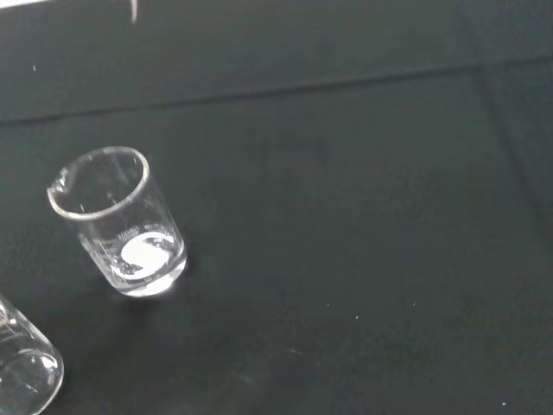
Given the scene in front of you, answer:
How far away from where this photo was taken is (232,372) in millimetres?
349

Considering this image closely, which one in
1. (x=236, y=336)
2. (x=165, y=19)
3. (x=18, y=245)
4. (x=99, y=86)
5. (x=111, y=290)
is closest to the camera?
(x=236, y=336)

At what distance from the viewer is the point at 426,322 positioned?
351 millimetres

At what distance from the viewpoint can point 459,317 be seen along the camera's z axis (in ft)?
1.15

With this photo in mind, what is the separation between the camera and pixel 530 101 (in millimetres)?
482

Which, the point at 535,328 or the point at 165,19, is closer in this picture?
the point at 535,328

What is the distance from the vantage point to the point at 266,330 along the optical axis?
365mm

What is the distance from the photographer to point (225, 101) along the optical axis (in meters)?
0.56

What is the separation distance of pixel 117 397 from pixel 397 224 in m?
0.23

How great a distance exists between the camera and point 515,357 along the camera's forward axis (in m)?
0.33

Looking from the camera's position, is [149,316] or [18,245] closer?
[149,316]

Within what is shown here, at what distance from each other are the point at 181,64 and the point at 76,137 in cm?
15.2

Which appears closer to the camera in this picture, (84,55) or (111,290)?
(111,290)

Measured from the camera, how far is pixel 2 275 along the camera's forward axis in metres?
0.44

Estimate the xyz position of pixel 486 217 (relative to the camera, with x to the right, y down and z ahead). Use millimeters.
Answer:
(156, 7, 401)

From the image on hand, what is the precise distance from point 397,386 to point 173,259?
0.603 feet

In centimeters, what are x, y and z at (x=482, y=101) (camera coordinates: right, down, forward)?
(18.8, -9.9, 49.3)

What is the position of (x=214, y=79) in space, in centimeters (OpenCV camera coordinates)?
(-7.2, -14.4, 59.2)

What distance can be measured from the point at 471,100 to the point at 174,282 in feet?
1.04

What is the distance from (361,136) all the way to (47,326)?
0.31 meters

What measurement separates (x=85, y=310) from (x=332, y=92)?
314 millimetres

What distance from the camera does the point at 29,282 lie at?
432 mm

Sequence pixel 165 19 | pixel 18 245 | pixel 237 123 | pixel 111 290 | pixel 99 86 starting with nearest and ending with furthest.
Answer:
pixel 111 290, pixel 18 245, pixel 237 123, pixel 99 86, pixel 165 19
